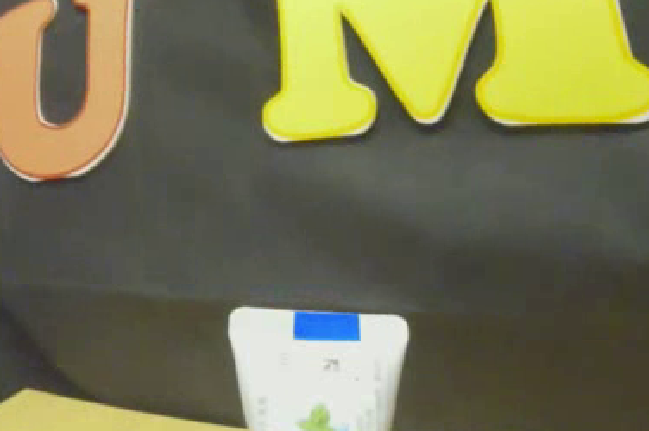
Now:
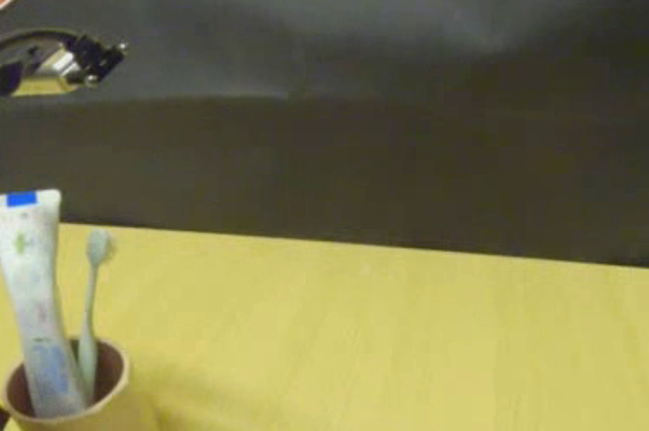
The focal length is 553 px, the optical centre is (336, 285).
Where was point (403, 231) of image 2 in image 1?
out of view
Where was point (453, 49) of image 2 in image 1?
[604, 249]
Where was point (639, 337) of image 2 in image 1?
out of view
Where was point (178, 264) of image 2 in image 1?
out of view
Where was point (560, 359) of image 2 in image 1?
out of view
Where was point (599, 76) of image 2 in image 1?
out of view
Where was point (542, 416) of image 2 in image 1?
out of view
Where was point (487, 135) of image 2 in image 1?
[634, 336]
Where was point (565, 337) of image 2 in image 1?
out of view
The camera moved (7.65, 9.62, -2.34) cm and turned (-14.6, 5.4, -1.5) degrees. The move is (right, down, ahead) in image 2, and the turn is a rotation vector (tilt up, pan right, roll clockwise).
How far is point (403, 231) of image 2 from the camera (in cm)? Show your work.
In image 1: out of view, so can't triangulate
Depth by eye ~ 54.9 cm
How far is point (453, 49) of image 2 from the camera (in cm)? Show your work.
In image 1: (604, 249)
Lens distortion: too large to triangulate
Depth by eye ~ 41.7 cm
